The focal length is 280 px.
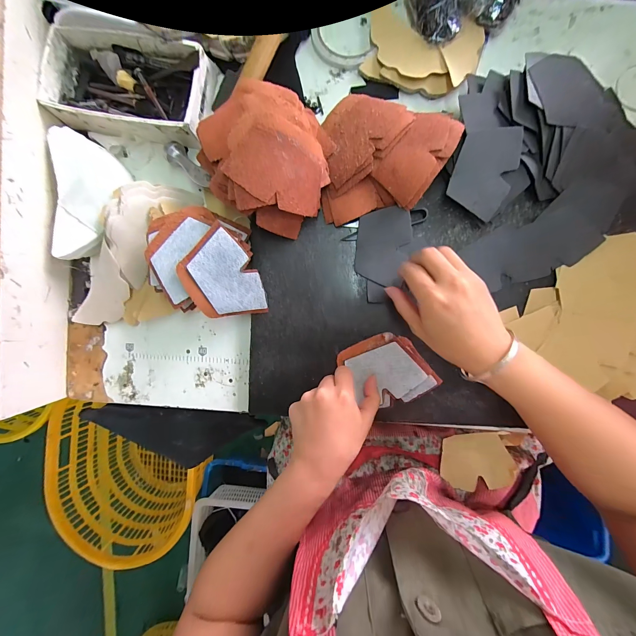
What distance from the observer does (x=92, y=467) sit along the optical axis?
3.230 ft

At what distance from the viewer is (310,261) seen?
0.341 m

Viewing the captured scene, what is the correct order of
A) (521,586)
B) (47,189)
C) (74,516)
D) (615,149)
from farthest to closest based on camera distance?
(74,516), (47,189), (615,149), (521,586)

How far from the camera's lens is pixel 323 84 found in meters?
0.352

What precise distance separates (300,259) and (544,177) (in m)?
0.280

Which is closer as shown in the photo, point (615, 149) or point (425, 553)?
point (425, 553)

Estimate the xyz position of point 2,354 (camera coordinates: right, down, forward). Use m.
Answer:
(-0.337, 0.039, 0.301)

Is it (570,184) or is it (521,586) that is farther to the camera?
(570,184)

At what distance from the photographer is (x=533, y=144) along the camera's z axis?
29.8cm

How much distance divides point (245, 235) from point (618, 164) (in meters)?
0.413

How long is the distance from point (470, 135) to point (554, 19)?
194 millimetres

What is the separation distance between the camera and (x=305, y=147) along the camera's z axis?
0.289m

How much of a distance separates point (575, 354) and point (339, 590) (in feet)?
1.050

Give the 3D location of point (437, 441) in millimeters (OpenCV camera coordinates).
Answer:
(152, 157, 358)

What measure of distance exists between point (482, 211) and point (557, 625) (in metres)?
0.332

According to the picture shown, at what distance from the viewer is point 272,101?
29.8 centimetres

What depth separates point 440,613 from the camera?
0.184 meters

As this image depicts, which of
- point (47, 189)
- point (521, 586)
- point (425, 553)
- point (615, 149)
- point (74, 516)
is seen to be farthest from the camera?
point (74, 516)

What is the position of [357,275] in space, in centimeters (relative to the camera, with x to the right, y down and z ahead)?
(4.8, -5.0, 33.6)

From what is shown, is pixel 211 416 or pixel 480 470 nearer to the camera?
pixel 480 470

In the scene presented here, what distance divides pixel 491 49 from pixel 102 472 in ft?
4.877

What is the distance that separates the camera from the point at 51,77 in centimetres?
33.0

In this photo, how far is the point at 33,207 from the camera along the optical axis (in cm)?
32.4
